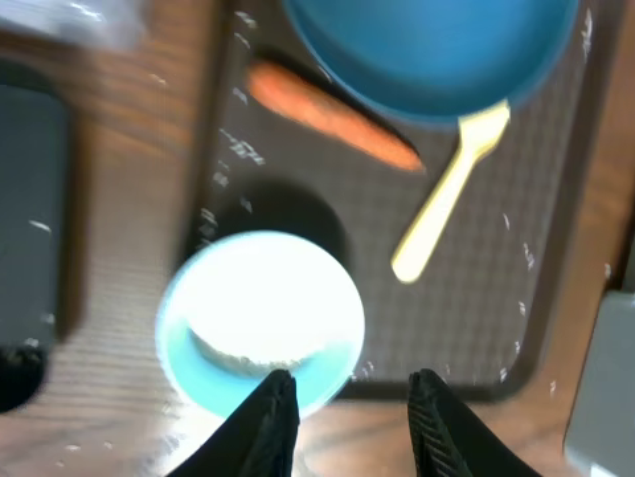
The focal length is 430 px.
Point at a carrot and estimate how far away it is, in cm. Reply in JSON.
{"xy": [282, 92], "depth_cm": 26.1}
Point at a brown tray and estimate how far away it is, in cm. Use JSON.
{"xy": [458, 323], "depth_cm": 34.9}
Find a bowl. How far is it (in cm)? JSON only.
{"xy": [263, 273], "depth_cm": 28.6}
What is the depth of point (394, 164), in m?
0.307
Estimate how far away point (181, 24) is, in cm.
26.2
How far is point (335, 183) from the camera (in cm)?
30.3
